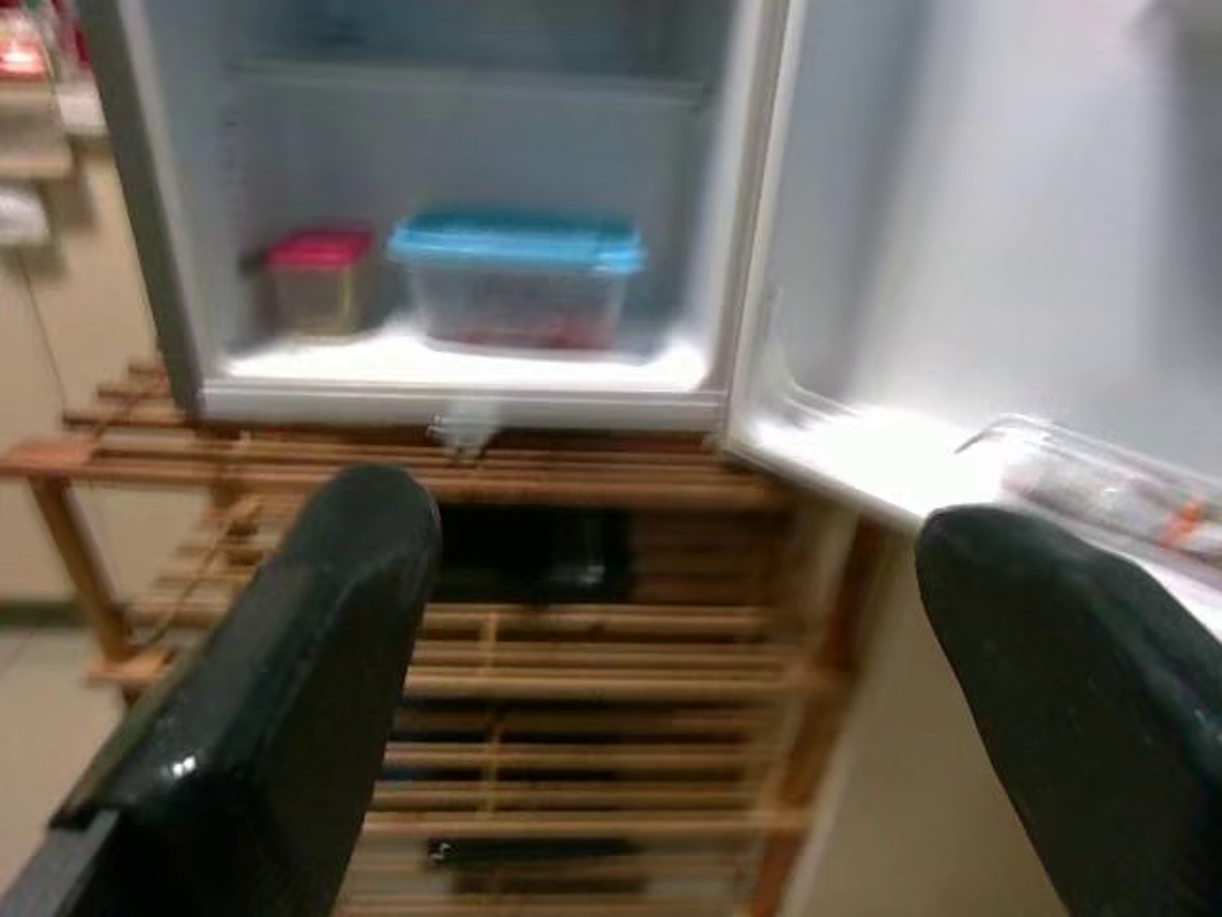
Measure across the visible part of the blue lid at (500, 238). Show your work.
Physical span ~ 18.2 cm
Endpoints: (397, 232), (642, 248)
Span in the image = sqrt((642 - 397)**2 + (248 - 232)**2) = 246 px
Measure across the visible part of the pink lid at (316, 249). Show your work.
Physical span ~ 6.8 cm
Endpoints: (272, 249), (367, 249)
Span in the image = 367 - 272 = 95 px
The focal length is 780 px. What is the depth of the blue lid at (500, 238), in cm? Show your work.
Distance from the camera = focal length * physical span / span in the image = 780 * 18.2 / 246 = 57.7 cm
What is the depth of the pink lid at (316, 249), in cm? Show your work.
Distance from the camera = focal length * physical span / span in the image = 780 * 6.8 / 95 = 55.8 cm
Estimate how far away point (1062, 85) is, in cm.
33.7
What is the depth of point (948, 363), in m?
0.405
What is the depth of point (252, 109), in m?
0.557
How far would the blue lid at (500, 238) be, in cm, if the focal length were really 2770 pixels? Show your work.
Distance from the camera = focal length * physical span / span in the image = 2770 * 18.2 / 246 = 204.9 cm
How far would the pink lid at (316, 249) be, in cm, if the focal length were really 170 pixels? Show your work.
Distance from the camera = focal length * physical span / span in the image = 170 * 6.8 / 95 = 12.2 cm
